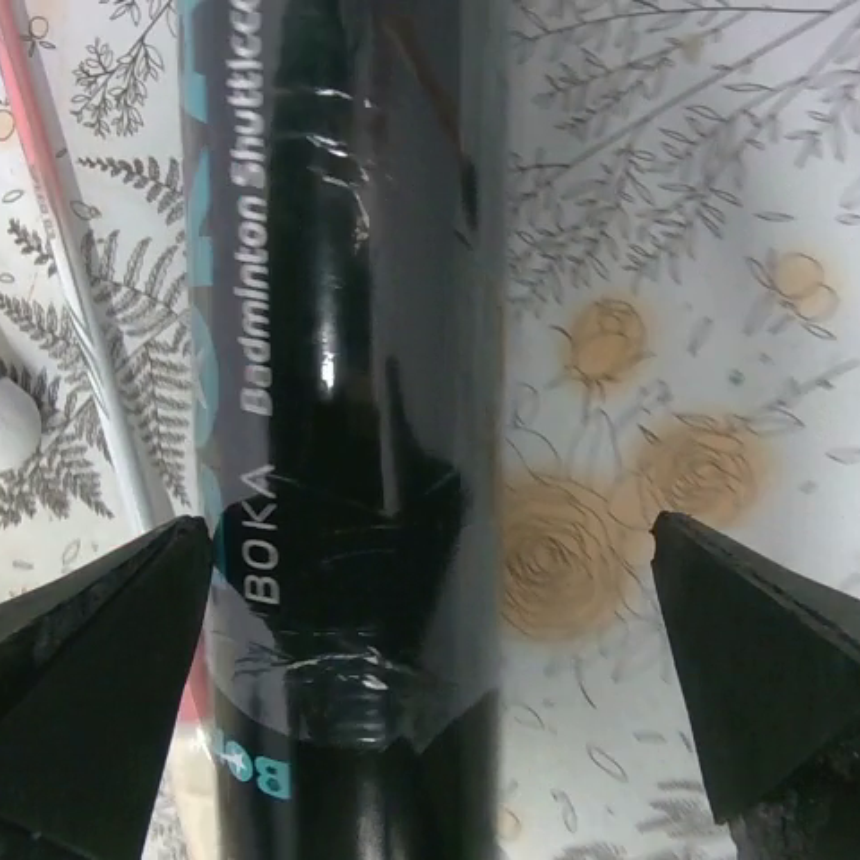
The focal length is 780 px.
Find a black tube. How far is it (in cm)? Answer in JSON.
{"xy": [341, 90], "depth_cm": 12.0}
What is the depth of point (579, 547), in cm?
19.5
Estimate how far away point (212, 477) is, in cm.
13.9
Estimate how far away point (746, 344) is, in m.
0.179
